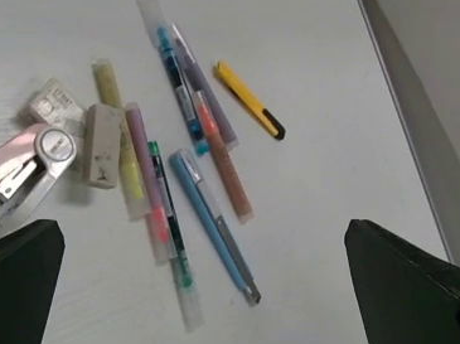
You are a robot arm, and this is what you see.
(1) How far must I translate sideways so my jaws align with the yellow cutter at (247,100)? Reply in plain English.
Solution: Just about 32 millimetres to the right.
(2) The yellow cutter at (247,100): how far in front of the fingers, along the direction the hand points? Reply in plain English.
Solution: 269 millimetres more.
